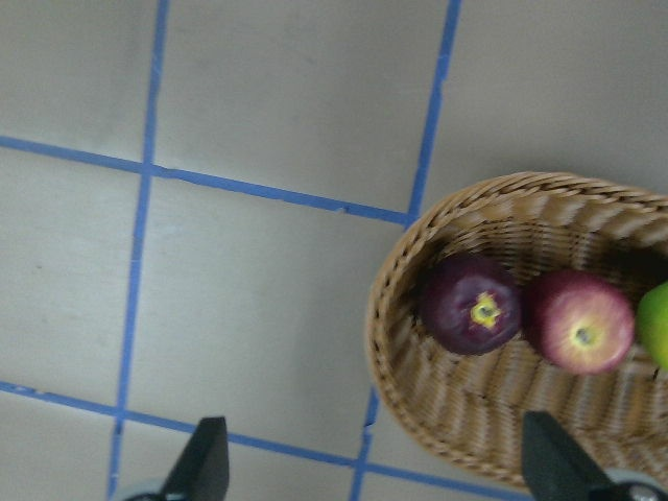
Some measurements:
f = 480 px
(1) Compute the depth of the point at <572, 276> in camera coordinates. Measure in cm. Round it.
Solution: It's 36 centimetres away.
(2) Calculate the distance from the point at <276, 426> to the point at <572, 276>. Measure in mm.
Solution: Looks like 299 millimetres.
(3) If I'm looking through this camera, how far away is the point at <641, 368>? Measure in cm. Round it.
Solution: Looks like 41 centimetres.
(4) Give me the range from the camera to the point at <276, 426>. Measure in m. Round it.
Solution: 0.47 metres from the camera.
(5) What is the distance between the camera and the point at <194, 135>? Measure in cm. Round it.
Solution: That's 43 centimetres.
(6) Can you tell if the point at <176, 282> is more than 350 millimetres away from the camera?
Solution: Yes.
